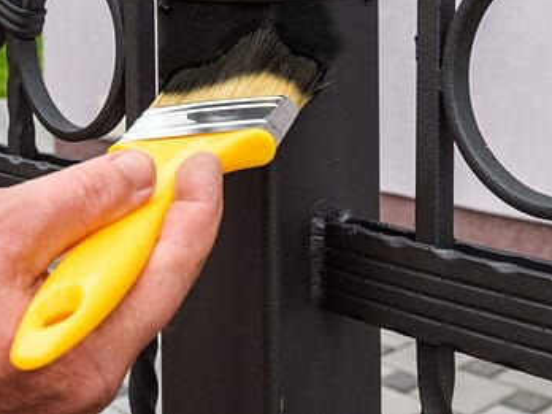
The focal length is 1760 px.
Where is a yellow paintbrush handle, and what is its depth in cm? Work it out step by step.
Pixel: (118, 249)
Edge pixels: (13, 364), (248, 129)
Apparent size = √((248 − 13)² + (364 − 129)²) = 332 px
Physical size ≈ 12.6 cm
Depth = focal length × physical size / apparent size = 1760 × 12.6 / 332 = 66.8 cm
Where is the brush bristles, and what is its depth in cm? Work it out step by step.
Pixel: (246, 75)
Edge pixels: (162, 89), (318, 65)
Apparent size = √((318 − 162)² + (89 − 65)²) = 158 px
Physical size ≈ 7.2 cm
Depth = focal length × physical size / apparent size = 1760 × 7.2 / 158 = 80.2 cm
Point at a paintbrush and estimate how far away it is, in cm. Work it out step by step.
Pixel: (168, 134)
Edge pixels: (16, 365), (283, 45)
Apparent size = √((283 − 16)² + (365 − 45)²) = 417 px
Physical size ≈ 17.8 cm
Depth = focal length × physical size / apparent size = 1760 × 17.8 / 417 = 75.1 cm
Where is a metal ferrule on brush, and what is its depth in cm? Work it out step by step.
Pixel: (214, 118)
Edge pixels: (129, 127), (299, 110)
Apparent size = √((299 − 129)² + (127 − 110)²) = 171 px
Physical size ≈ 7.5 cm
Depth = focal length × physical size / apparent size = 1760 × 7.5 / 171 = 77.2 cm
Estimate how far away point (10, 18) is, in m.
0.98
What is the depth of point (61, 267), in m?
0.67
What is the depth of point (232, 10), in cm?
82.5
